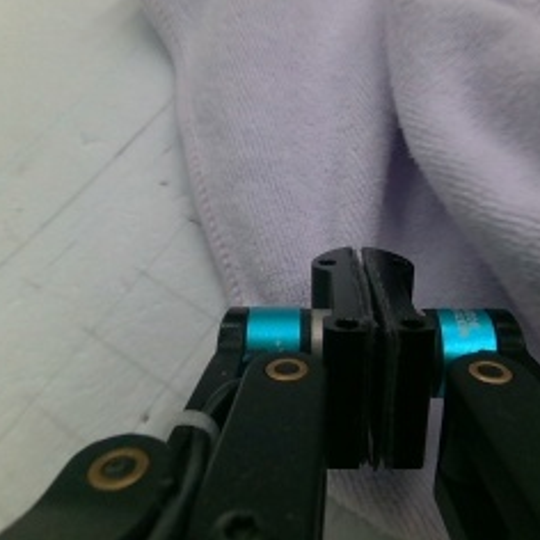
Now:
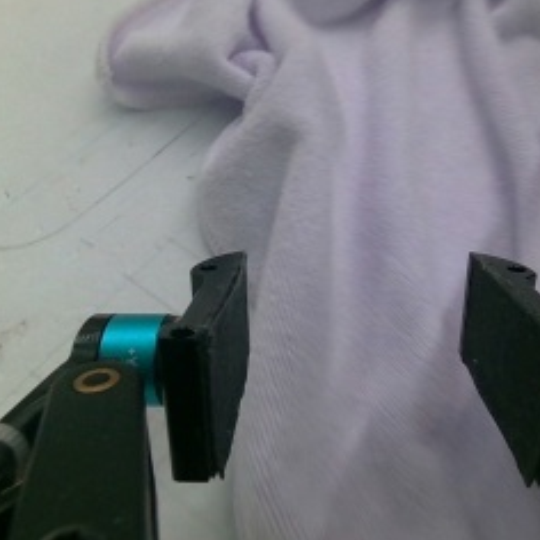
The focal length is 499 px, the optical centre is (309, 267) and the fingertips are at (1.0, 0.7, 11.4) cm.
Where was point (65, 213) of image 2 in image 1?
[2, 245]
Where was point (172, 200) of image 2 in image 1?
[142, 216]
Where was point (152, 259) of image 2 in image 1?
[119, 303]
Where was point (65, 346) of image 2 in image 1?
[9, 435]
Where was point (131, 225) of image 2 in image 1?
[89, 255]
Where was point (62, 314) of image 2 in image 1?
[3, 390]
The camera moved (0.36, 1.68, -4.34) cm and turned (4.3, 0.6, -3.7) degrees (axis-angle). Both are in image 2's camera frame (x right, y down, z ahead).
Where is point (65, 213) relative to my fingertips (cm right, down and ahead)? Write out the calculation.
Same point in image 1: (2, 245)
Lens distortion: small
Without the rotation = (2, 245) rotated by (-4.3, -0.6, 3.7) degrees = (-4, 262)
Disparity in x = -4 - 65 = -69 px
Pixels from centre = -4 - 309 = -313 px
Depth = (focal length × move right - pixels from centre × move ahead) / disparity = (499 × 0.36 - (-313) × (-4.34)) / (-69) = (179.64 - 1358.42) / (-69) = -1178.78 / (-69) = 17.1 cm
Right of the camera = (x - centre x) × depth / focal length = (65 - 309) × 17.1 / 499 = -8.4 cm
Down from the camera = (y - centre y) × depth / focal length = (213 - 267) × 17.1 / 499 = -1.9 cm
From the fingertips = (right, down, depth) - fingertips = (-8.4, -1.9, 17.1) - (1.0, 0.7, 11.4) = (-9.4, -2.6, 5.7) cm
Between the fingers? no
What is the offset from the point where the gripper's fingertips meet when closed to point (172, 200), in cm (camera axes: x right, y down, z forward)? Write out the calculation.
Same point in image 1: (142, 216)
Lens distortion: small
Without the rotation = (142, 216) rotated by (-4.3, -0.6, 3.7) degrees = (140, 243)
Disparity in y = 243 - 200 = 43 px
Pixels from centre = 243 - 267 = -24 px
Depth = (focal length × move down - pixels from centre × move ahead) / disparity = (499 × 1.68 - (-24) × (-4.34)) / 43 = (838.32 - 104.16) / 43 = 734.16 / 43 = 17.1 cm
Right of the camera = (x - centre x) × depth / focal length = (172 - 309) × 17.1 / 499 = -4.7 cm
Down from the camera = (y - centre y) × depth / focal length = (200 - 267) × 17.1 / 499 = -2.3 cm
From the fingertips = (right, down, depth) - fingertips = (-4.7, -2.3, 17.1) - (1.0, 0.7, 11.4) = (-5.7, -3.0, 5.7) cm
Between the fingers? no
